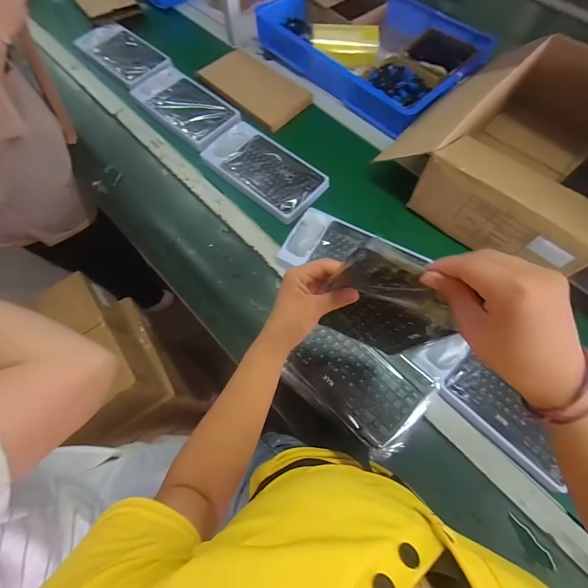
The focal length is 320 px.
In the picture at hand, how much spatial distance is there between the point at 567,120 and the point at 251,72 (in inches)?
36.72

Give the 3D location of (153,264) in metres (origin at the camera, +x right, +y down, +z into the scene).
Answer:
(-0.338, -0.072, 0.766)

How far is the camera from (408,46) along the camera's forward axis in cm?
104.0

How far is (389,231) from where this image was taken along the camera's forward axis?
889 mm

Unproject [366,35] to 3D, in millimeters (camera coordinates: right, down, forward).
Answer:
(215, -772, 947)

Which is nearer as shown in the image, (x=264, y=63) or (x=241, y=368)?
(x=241, y=368)

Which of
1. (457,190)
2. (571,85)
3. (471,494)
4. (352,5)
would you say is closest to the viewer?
(471,494)

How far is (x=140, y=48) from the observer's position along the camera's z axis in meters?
1.128

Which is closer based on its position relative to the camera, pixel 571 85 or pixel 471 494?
pixel 471 494

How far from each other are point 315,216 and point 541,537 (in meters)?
0.744

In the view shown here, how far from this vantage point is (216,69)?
1.040m

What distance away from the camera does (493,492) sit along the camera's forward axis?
1.844ft

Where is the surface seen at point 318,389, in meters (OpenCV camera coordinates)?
(0.043, 0.164, 0.547)

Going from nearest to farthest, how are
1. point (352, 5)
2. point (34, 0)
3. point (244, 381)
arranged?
point (244, 381) < point (352, 5) < point (34, 0)

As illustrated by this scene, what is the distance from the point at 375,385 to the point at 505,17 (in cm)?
219.1

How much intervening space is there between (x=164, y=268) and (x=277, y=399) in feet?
1.335

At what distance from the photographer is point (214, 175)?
865 millimetres

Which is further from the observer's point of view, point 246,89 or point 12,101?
point 246,89

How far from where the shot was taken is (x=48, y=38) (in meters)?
1.190

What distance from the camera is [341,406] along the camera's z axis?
0.535m

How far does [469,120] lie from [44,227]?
1168 mm

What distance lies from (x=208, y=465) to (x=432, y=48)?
1276mm

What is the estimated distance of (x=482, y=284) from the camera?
0.714 ft
